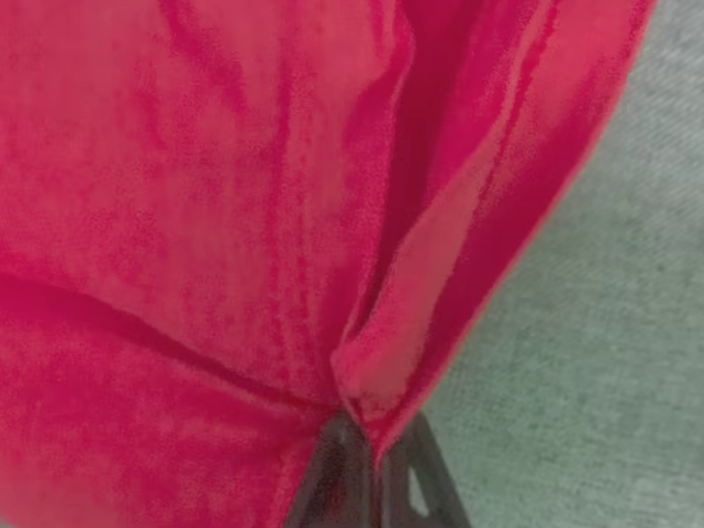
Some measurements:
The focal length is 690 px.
estimated depth of the spot at pixel (692, 322) (m): 0.114
Distance (the spot at pixel (630, 268), the spot at pixel (179, 7)) (m): 0.081
the spot at pixel (179, 7) depth (from camera) (m): 0.104
